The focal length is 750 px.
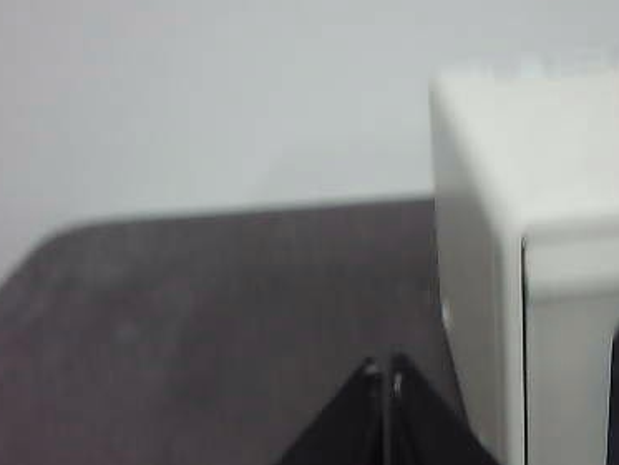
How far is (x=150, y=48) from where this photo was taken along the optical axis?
70.5cm

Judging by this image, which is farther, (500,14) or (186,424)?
(500,14)

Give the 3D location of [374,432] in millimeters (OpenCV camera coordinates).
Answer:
(9, 28, 105)

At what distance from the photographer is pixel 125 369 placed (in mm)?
559

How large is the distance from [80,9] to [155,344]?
317 millimetres

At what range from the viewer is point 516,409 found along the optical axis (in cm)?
29.3

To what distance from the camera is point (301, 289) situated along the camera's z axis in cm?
62.6

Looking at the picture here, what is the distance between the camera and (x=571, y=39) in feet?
2.22

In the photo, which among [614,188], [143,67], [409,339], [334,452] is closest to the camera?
[334,452]

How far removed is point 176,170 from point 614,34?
0.44m

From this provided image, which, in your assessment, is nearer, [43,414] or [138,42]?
[43,414]

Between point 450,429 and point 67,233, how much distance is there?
0.74 meters

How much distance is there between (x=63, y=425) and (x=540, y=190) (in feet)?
1.21

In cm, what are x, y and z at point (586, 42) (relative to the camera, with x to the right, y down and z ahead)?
(25.8, -17.8, 67.6)

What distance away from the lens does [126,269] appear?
69.9 centimetres

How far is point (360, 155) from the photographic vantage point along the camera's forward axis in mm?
742

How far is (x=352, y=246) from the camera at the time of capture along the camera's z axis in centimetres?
68.4

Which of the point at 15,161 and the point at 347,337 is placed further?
the point at 15,161

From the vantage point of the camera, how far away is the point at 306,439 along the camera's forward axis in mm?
96

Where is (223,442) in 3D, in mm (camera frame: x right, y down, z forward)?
(-51, 127, 473)

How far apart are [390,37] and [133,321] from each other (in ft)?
1.10

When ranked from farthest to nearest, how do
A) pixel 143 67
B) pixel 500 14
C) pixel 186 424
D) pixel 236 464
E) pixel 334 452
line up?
pixel 143 67 > pixel 500 14 > pixel 186 424 > pixel 236 464 > pixel 334 452

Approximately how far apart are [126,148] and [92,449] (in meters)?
0.34
